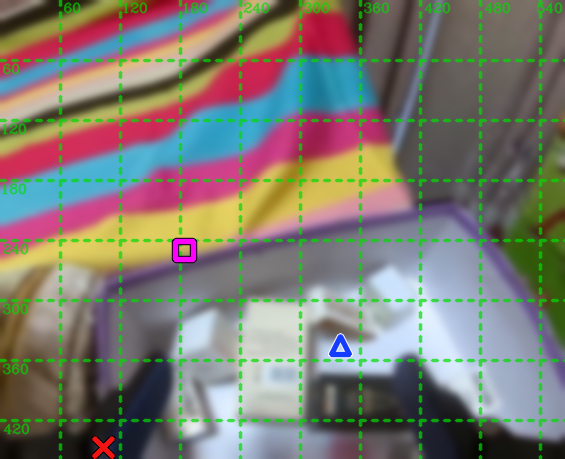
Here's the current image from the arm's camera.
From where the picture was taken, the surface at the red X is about 6 cm away.
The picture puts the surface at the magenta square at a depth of 23 cm.
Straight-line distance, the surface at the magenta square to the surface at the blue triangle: 17 cm.
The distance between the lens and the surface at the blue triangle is 30 cm.
